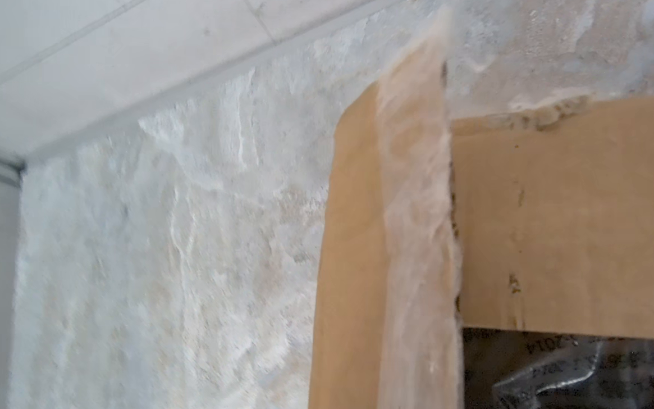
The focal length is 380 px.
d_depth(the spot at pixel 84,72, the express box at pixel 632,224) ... 36.6 cm.
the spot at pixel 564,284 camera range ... 9.0 cm.
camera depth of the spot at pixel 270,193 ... 35.0 cm.
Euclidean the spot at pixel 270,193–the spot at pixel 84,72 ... 25.5 cm.
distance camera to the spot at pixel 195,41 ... 42.8 cm.
